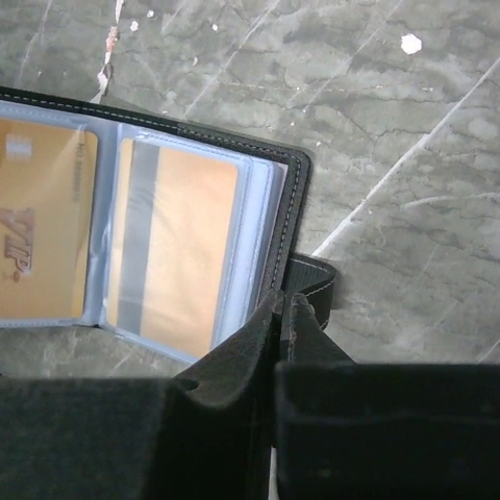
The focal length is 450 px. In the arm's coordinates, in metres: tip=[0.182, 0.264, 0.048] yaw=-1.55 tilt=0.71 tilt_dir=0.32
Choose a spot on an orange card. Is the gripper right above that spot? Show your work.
Orange card: at (9, 193)
Going straight down, the gripper lands at: (315, 275)
Offset right in the image ≈ -0.119 m
Offset up in the image ≈ 0.033 m
Image right, in the arm's axes = (cos(yaw), sin(yaw)) = (cos(-1.55), sin(-1.55)) = (0.021, -1.000)
Image up, in the arm's axes = (-sin(yaw), cos(yaw)) = (1.000, 0.021)
Move = offset right × image right + offset up × image up = -0.119 × (0.021, -1.000) + 0.033 × (1.000, 0.021) = (0.031, 0.120) m
New position = tip + move = (0.182, 0.264) + (0.031, 0.120) = (0.213, 0.384) m
Length of the move = √(0.031² + 0.120²) = 0.124 m
Lined up (within 0.02 m)? 0.124 ≥ 0.02, so no
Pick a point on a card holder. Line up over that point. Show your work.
Card holder: at (117, 210)
Going straight down, the gripper lands at: (315, 275)
Offset right in the image ≈ -0.087 m
Offset up in the image ≈ 0.025 m
Image right, in the arm's axes = (cos(yaw), sin(yaw)) = (cos(-1.55), sin(-1.55)) = (0.021, -1.000)
Image up, in the arm's axes = (-sin(yaw), cos(yaw)) = (1.000, 0.021)
Move = offset right × image right + offset up × image up = -0.087 × (0.021, -1.000) + 0.025 × (1.000, 0.021) = (0.023, 0.088) m
New position = tip + move = (0.182, 0.264) + (0.023, 0.088) = (0.205, 0.352) m
Length of the move = √(0.023² + 0.088²) = 0.091 m
Lined up to begin with (within 0.02 m)? 0.091 ≥ 0.02, so no
